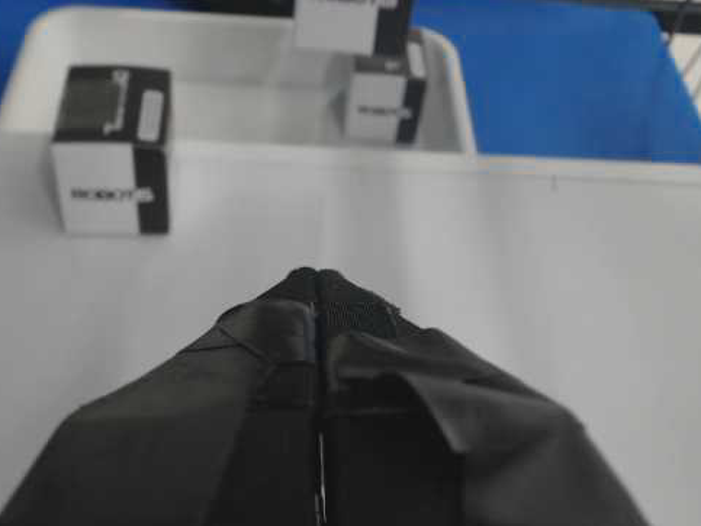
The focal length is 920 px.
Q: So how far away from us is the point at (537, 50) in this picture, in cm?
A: 70.1 cm
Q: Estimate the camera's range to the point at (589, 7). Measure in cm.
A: 75.4 cm
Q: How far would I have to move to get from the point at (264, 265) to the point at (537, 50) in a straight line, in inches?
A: 14.4 in
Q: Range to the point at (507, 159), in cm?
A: 49.5 cm
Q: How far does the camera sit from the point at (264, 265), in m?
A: 0.427 m
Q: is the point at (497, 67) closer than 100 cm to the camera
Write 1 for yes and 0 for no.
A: 1
